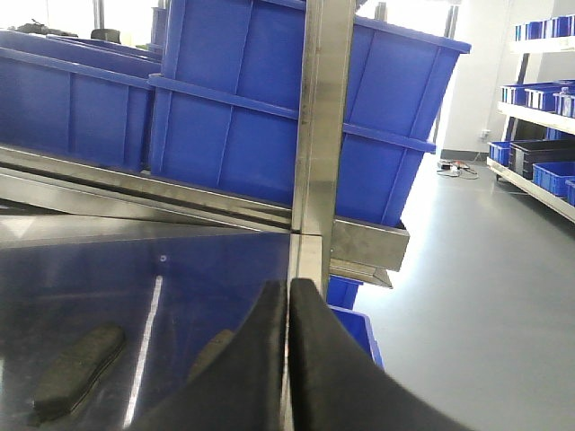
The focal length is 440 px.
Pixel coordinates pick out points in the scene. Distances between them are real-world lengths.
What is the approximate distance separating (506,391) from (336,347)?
5.751 feet

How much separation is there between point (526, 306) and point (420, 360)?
0.758m

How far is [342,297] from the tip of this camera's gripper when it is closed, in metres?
1.583

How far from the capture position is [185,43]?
2.303 feet

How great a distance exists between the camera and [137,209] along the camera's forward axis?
2.264ft

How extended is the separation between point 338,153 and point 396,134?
13.8 centimetres

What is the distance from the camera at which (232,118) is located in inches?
28.72

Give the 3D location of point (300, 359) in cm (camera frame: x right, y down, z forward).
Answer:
(0.3, 3.4, 9.6)

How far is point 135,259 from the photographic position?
0.564m

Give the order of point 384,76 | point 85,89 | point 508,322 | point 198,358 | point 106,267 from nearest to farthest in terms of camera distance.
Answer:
point 198,358, point 106,267, point 384,76, point 85,89, point 508,322

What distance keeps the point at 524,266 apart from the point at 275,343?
111.22 inches

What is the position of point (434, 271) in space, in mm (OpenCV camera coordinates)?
(792, 379, 2436)

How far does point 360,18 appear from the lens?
2.091ft

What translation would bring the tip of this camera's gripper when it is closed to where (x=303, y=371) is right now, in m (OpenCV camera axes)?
(0.003, 0.004, -0.029)

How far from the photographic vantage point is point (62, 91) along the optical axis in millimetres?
771

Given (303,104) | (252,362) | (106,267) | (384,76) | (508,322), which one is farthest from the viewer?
(508,322)

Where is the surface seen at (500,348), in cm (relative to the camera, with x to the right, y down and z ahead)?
(84.1, 58.3, 178.8)

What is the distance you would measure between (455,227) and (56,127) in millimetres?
2775

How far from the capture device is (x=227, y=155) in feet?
2.467

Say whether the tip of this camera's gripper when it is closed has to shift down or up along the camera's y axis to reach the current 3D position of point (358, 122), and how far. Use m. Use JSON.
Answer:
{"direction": "up", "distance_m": 0.158}

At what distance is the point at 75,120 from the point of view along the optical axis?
31.09 inches

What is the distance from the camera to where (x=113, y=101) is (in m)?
0.770

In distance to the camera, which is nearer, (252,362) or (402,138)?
(252,362)

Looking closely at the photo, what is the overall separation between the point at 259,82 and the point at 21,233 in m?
0.405

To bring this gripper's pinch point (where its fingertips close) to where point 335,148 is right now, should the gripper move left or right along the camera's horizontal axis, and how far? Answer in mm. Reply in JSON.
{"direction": "right", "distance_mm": 68}

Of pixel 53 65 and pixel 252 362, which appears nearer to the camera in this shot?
pixel 252 362

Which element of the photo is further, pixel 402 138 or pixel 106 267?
pixel 402 138
